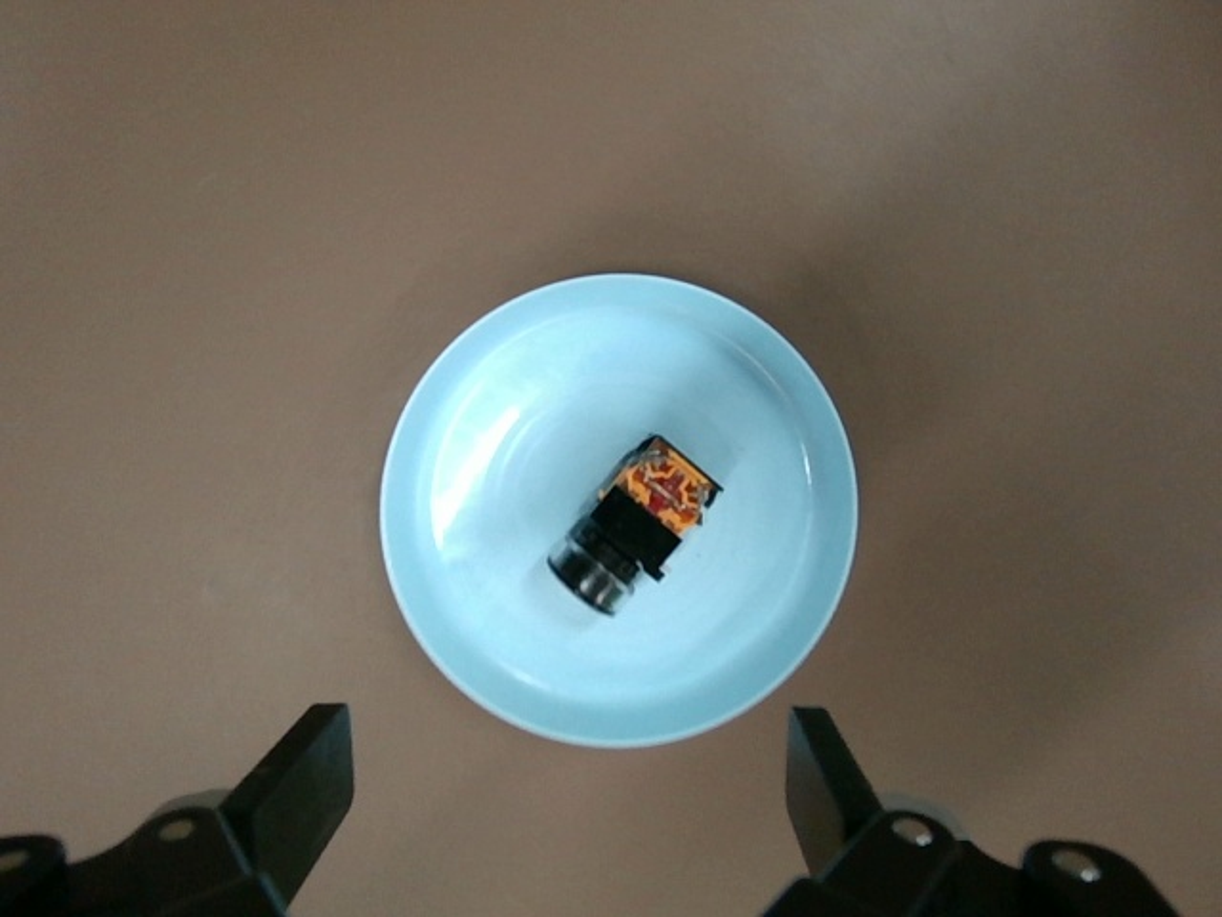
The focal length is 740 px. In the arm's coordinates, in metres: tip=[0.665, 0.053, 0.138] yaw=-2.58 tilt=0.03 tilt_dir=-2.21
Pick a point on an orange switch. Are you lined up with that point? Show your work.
Orange switch: at (638, 526)
Where the gripper would land: (581, 608)
Error right in the image: about 0.023 m
Error up in the image: about 0.031 m
Image right, in the arm's axes = (cos(yaw), sin(yaw)) = (cos(-2.58), sin(-2.58)) = (-0.846, -0.533)
Image up, in the arm's axes = (-sin(yaw), cos(yaw)) = (0.533, -0.846)
Move = error right * image right + error up * image up = 0.023 * (-0.846, -0.533) + 0.031 * (0.533, -0.846) = (-0.003, -0.038) m
New position = tip + move = (0.665, 0.053) + (-0.003, -0.038) = (0.662, 0.015) m
Length of the move = sqrt((-0.003)^2 + (-0.038)^2) = 0.038 m
Lined up (within 0.02 m)? 0.038 >= 0.02, so no
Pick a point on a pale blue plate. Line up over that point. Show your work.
Pale blue plate: at (470, 574)
Where the gripper would land: (581, 608)
Error right in the image: about -0.045 m
Error up in the image: about 0.009 m
Image right, in the arm's axes = (cos(yaw), sin(yaw)) = (cos(-2.58), sin(-2.58)) = (-0.846, -0.533)
Image up, in the arm's axes = (-sin(yaw), cos(yaw)) = (0.533, -0.846)
Move = error right * image right + error up * image up = -0.045 * (-0.846, -0.533) + 0.009 * (0.533, -0.846) = (0.043, 0.016) m
New position = tip + move = (0.665, 0.053) + (0.043, 0.016) = (0.708, 0.069) m
Length of the move = sqrt(0.043^2 + 0.016^2) = 0.046 m
Lined up before the move (within 0.02 m)? 0.046 >= 0.02, so no
